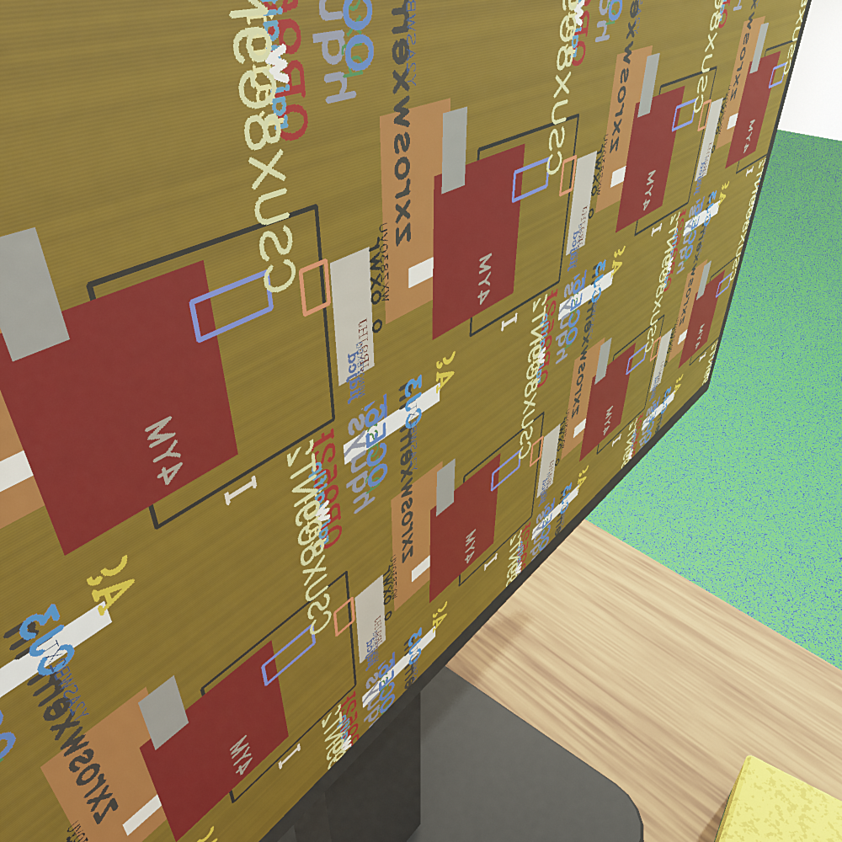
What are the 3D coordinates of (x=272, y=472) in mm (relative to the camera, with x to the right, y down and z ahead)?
(-34, 12, 165)

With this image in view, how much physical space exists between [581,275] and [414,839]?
28.3 cm

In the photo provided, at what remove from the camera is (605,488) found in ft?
1.200

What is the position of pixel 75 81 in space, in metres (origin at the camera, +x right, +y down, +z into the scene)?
(-0.048, -0.047, 0.102)

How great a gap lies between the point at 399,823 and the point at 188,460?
0.269 meters

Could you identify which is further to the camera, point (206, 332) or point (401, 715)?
point (401, 715)

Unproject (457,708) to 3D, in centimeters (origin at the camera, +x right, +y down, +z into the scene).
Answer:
(2.1, 16.4, 41.8)

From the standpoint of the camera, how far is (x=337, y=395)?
17.3 cm

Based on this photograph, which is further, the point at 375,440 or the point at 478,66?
the point at 375,440

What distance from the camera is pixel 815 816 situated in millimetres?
342

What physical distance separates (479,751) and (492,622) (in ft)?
0.320

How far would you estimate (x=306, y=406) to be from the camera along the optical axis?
16.6 cm

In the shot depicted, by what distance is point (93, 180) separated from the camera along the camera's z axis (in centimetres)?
10.9

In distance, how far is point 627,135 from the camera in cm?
24.0

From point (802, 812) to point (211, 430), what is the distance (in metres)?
0.348

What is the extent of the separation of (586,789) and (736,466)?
1436 millimetres

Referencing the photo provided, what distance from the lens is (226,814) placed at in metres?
0.203

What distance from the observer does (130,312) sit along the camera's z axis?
0.122 meters

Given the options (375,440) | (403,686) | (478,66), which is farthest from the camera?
(403,686)

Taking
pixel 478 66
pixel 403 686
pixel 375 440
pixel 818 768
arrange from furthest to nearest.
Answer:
pixel 818 768 > pixel 403 686 > pixel 375 440 > pixel 478 66

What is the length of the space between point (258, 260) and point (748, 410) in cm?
191.7

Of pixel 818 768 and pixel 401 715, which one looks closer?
pixel 401 715

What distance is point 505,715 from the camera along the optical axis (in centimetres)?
41.4
